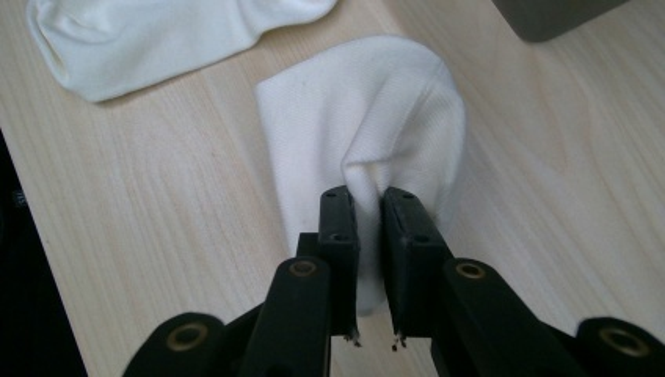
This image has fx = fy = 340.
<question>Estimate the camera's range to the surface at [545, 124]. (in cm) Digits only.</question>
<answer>16.0</answer>
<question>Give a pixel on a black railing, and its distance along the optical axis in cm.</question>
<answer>not in this picture</answer>
